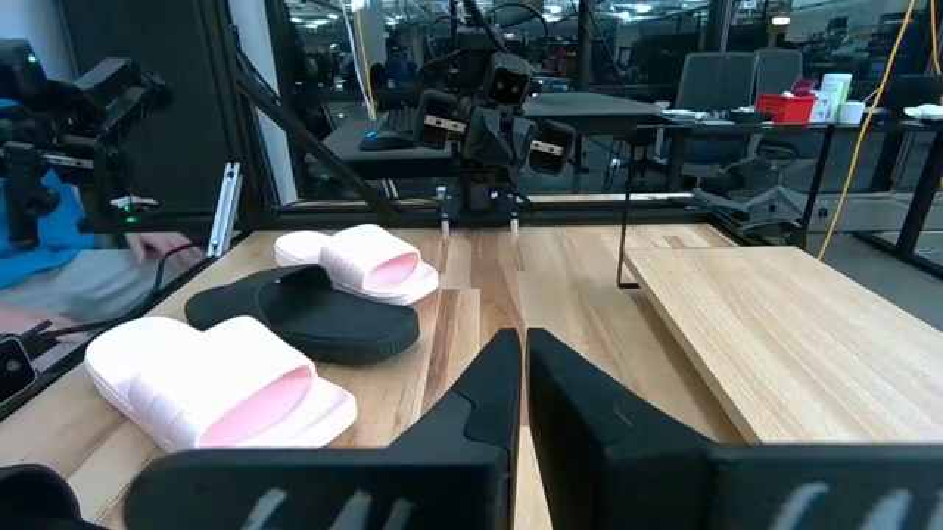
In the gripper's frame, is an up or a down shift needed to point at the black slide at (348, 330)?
In gripper coordinates, pointing straight at the black slide at (348, 330) requires the gripper to move down.
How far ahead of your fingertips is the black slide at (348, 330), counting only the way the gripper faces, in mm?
283 mm ahead.
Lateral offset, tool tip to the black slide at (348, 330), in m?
0.130 m to the left to line up with the black slide at (348, 330).
